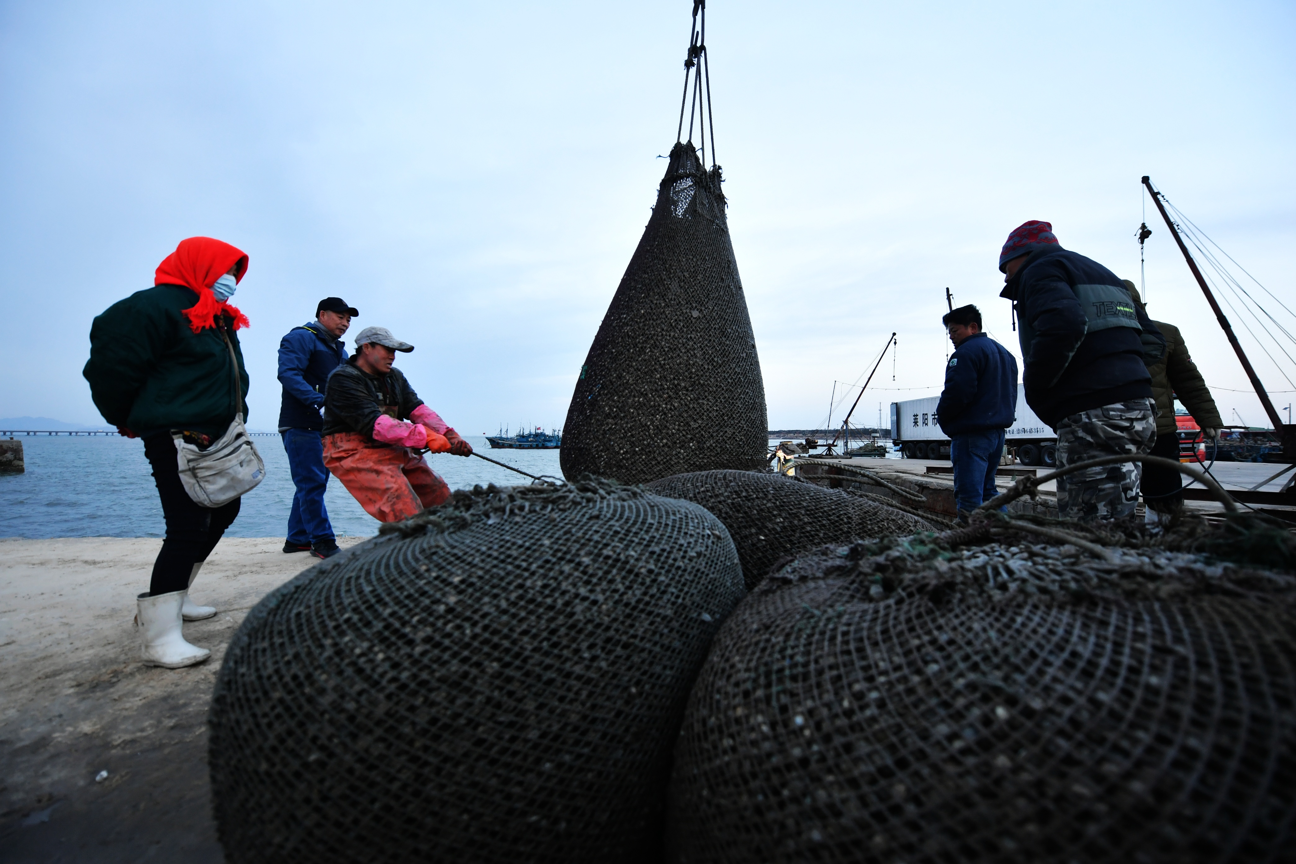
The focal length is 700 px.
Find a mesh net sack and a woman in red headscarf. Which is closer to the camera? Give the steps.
Mesh net sack: at (672, 348), depth ≈ 334.4 cm
Woman in red headscarf: at (167, 400), depth ≈ 270.3 cm
Depths: 270.3 < 334.4
Closer: woman in red headscarf
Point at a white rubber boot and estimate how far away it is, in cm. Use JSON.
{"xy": [166, 632], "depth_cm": 260.5}
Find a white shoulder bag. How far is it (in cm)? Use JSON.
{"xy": [221, 459], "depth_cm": 277.6}
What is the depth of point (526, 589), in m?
1.493
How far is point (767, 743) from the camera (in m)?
1.271
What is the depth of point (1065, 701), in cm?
112.2
